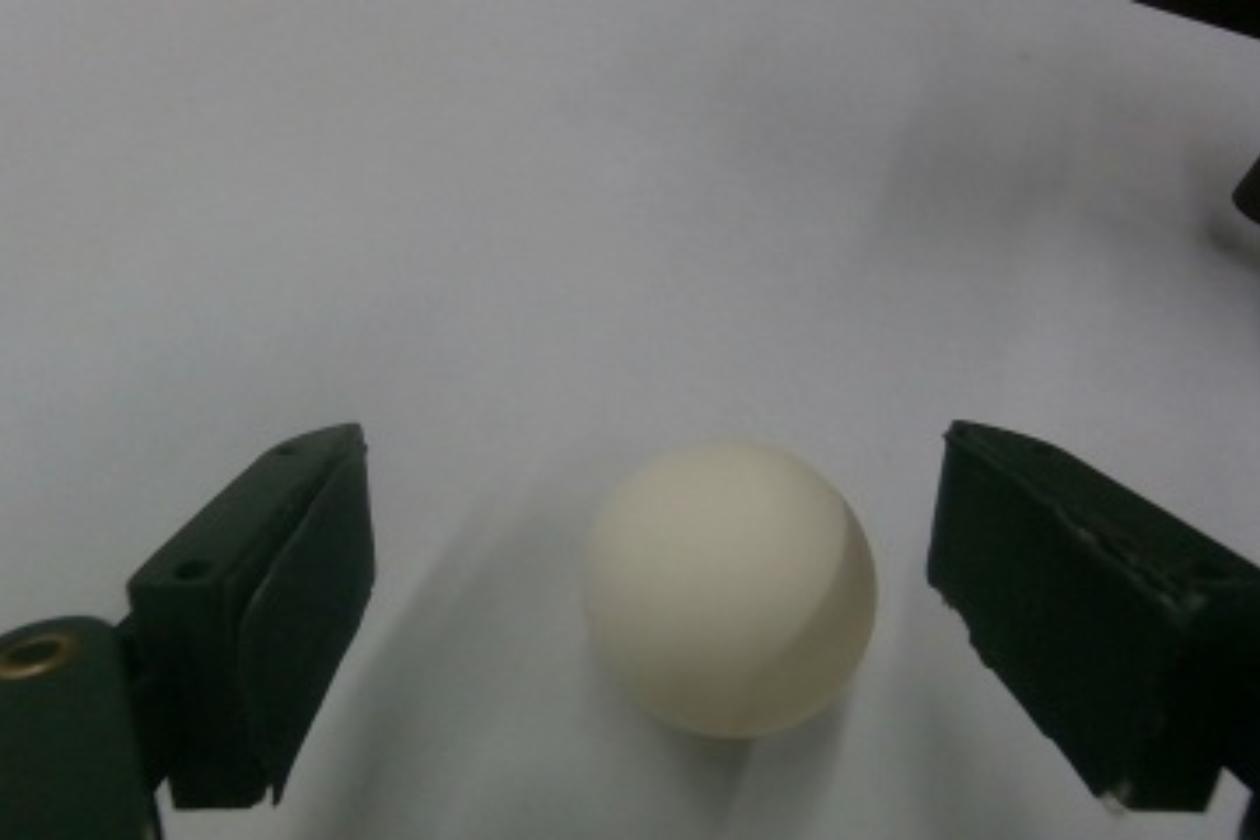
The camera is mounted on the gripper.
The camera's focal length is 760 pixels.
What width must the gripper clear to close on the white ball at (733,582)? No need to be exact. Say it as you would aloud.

four centimetres

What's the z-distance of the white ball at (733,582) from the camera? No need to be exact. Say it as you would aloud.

ten centimetres

